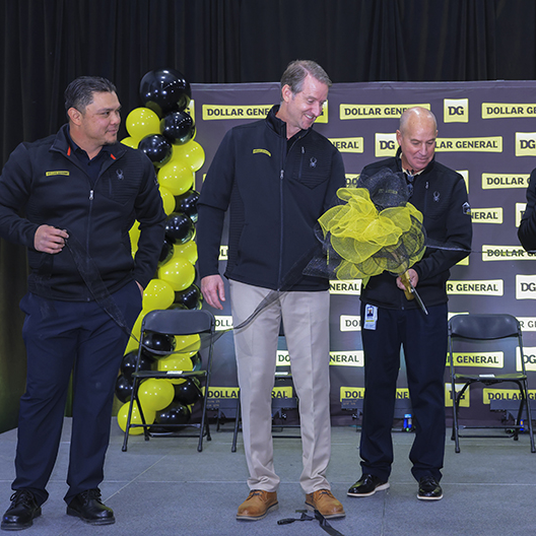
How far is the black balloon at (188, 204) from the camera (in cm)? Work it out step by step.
Edge pixels: (193, 190), (193, 222)
Physical span ≈ 25.2 cm
Span in the image = 222 - 190 = 32 px
Focal length ≈ 620 px
Depth = focal length × physical span / span in the image = 620 × 25.2 / 32 = 488.2 cm
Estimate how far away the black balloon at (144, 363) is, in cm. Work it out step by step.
Edge pixels: (124, 376), (155, 358)
Physical span ≈ 26.7 cm
Span in the image = √((155 - 124)² + (376 - 358)²) = 36 px
Depth = focal length × physical span / span in the image = 620 × 26.7 / 36 = 459.8 cm
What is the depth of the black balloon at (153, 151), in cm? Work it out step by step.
Edge pixels: (145, 137), (168, 162)
Physical span ≈ 25.2 cm
Span in the image = √((168 - 145)² + (162 - 137)²) = 34 px
Depth = focal length × physical span / span in the image = 620 × 25.2 / 34 = 459.5 cm
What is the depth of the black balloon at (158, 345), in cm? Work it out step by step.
Edge pixels: (141, 341), (174, 347)
Physical span ≈ 25.1 cm
Span in the image = √((174 - 141)² + (347 - 341)²) = 34 px
Depth = focal length × physical span / span in the image = 620 × 25.1 / 34 = 457.7 cm
